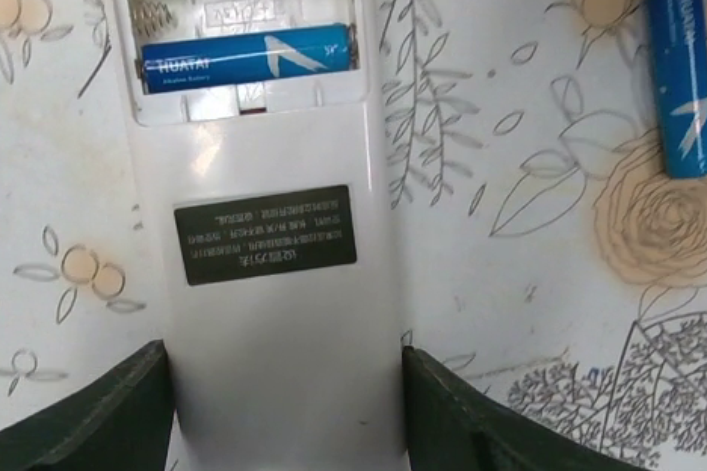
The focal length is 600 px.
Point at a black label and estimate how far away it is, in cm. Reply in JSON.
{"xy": [298, 230], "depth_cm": 12.7}
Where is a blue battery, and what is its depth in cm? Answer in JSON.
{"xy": [674, 2], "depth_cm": 12.4}
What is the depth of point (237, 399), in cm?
13.4
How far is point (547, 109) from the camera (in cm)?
13.6
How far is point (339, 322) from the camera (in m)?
0.131
